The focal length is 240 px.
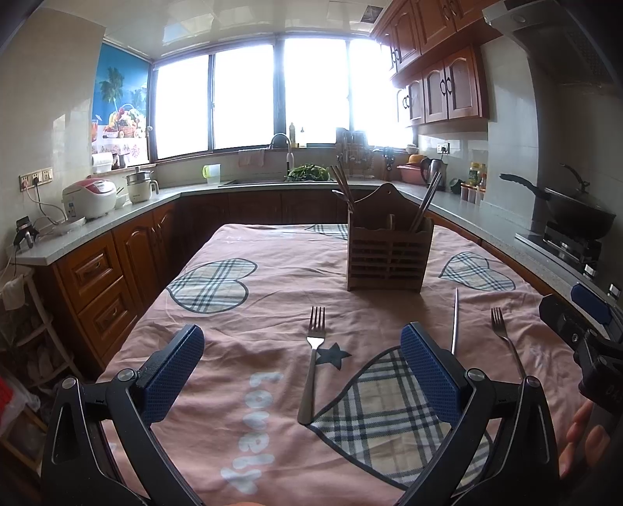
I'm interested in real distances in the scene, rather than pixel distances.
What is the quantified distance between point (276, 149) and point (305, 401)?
194.5cm

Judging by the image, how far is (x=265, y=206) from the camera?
1517mm

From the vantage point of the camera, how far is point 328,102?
1890 mm

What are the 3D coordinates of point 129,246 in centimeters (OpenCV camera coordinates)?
(-84.3, -4.2, 97.5)

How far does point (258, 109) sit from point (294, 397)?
7.550 feet

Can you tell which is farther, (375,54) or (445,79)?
(375,54)

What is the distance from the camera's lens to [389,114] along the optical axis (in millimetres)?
1841

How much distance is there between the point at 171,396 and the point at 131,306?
1223mm

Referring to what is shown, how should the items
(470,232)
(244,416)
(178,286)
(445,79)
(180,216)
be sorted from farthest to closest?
1. (180,216)
2. (445,79)
3. (470,232)
4. (178,286)
5. (244,416)

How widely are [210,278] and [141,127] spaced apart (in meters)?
2.27

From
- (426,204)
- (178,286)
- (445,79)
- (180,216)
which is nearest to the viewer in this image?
(426,204)

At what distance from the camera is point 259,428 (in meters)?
0.18

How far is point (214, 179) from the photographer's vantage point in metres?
1.77

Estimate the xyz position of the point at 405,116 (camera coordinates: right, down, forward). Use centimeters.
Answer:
(85.5, -112.5, 158.3)

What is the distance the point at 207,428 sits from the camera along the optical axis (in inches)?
6.99

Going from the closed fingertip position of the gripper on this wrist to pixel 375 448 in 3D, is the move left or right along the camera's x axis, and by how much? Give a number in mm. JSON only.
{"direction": "right", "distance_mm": 69}

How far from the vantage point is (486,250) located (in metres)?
0.59

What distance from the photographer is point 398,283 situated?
0.40 metres

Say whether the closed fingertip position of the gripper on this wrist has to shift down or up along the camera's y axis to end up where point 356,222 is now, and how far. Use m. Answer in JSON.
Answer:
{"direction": "up", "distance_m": 0.093}

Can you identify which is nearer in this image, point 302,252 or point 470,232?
point 302,252

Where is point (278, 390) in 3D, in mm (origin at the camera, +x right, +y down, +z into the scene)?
(-22, 145, 229)

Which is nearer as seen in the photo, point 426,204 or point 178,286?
point 426,204

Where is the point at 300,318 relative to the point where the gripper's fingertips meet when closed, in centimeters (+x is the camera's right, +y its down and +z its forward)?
(0.2, 5.7, 21.4)

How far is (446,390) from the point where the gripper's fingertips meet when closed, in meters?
0.09

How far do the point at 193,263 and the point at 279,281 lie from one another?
0.747 feet

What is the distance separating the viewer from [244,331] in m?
0.32

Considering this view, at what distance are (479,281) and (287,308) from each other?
0.41m
